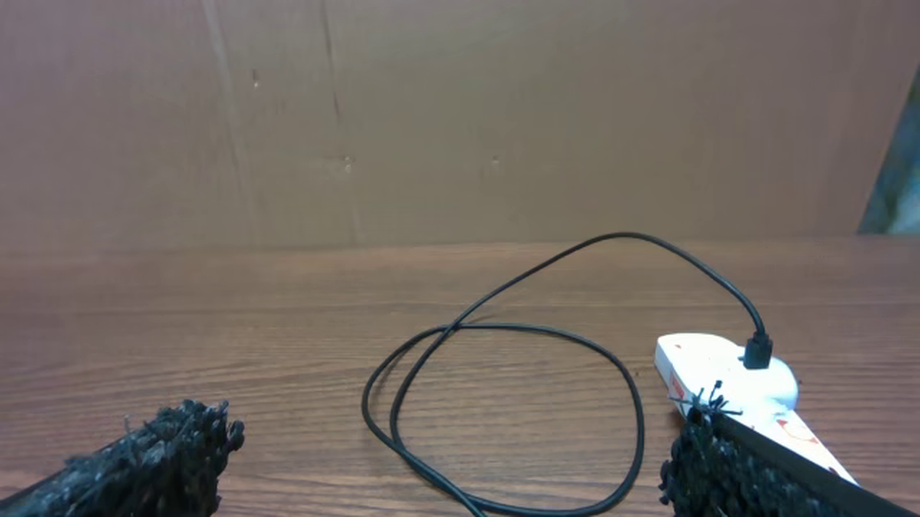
Of left or right, which half of the picture lacks the black plug? -> left
If the white power strip gets towed away from the middle of the image, which side goes last, right or left? -> left
